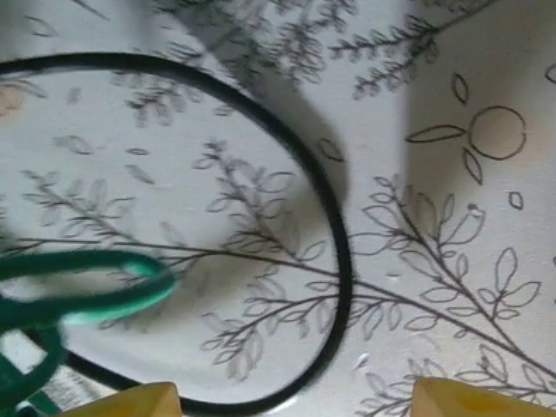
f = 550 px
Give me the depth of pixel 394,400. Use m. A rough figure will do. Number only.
0.10

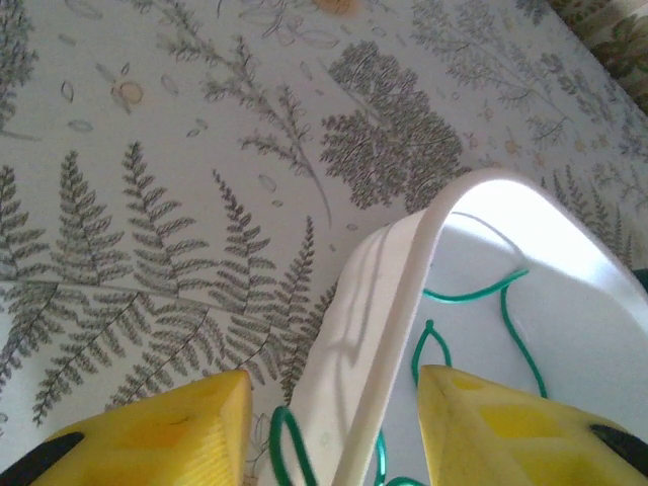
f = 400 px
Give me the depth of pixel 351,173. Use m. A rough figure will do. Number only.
0.19

